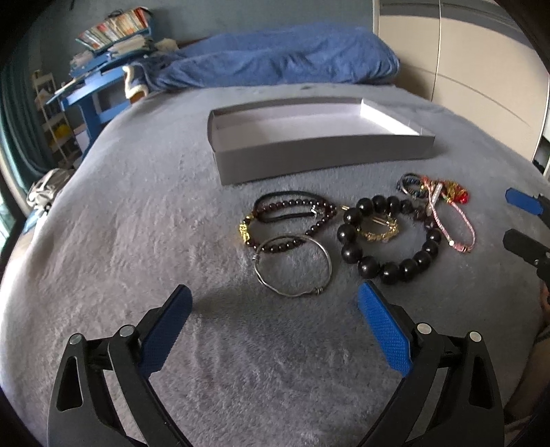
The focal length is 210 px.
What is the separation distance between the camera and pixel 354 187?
0.617 ft

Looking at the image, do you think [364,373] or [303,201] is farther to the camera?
[303,201]

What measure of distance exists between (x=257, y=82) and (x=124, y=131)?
64.8 cm

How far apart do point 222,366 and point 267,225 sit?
0.104 m

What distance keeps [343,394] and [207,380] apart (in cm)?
6.6

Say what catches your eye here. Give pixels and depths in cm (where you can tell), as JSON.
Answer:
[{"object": "silver bangle", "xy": [292, 265]}, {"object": "shallow grey box", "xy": [320, 151], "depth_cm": 19.0}, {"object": "dark-red bead bracelet", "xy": [289, 213]}, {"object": "rumpled blue blanket", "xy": [275, 58], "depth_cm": 75.2}, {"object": "pink cord bracelet", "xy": [454, 224]}, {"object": "large black bead bracelet", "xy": [388, 237]}]

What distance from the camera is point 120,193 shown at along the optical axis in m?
0.202

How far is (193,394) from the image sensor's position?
0.075 m

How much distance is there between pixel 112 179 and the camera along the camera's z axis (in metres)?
0.226

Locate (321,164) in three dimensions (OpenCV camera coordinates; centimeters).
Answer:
(4.7, -6.3, 20.2)

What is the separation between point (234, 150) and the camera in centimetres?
16.8

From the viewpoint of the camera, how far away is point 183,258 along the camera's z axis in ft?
0.455

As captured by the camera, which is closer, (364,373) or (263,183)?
(364,373)

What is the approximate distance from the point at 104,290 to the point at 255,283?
0.384ft

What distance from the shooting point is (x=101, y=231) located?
0.526 feet

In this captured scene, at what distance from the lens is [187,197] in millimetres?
190

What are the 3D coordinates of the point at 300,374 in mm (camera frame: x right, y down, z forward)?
(12, 71, 83)
